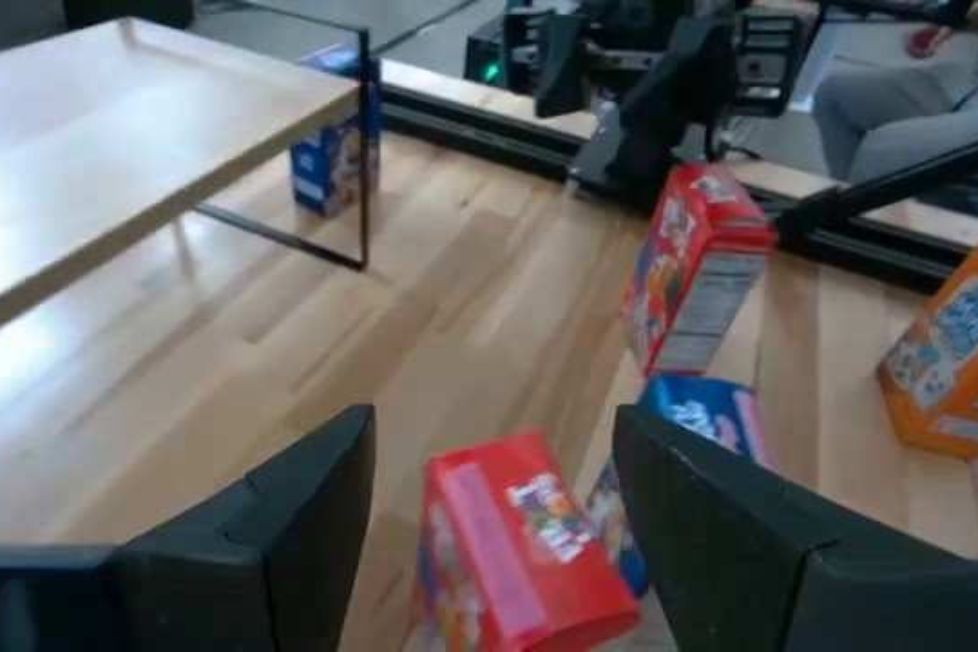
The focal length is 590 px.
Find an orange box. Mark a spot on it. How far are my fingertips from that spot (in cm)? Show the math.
Where the fingertips would meet: at (503, 433), depth: about 11.0 cm
Orange box: at (949, 372), depth: about 35.4 cm
Ahead = object depth - fingertip depth = 35.4 - 11.0 = 24.4 cm
Right of the fingertips: about 29.5 cm
Down from the fingertips: about 0.6 cm
Total distance = sqrt(ahead^2 + right^2 + down^2) = sqrt(24.4^2 + 29.5^2 + 0.6^2) = 38.3 cm
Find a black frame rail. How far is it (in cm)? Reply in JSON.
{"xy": [225, 216], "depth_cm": 49.8}
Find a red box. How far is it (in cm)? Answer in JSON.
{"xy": [709, 245], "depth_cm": 33.0}
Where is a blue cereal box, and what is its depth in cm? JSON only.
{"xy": [326, 160], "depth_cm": 47.7}
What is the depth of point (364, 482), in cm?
9.4
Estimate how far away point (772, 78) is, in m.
0.331
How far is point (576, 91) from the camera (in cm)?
36.9
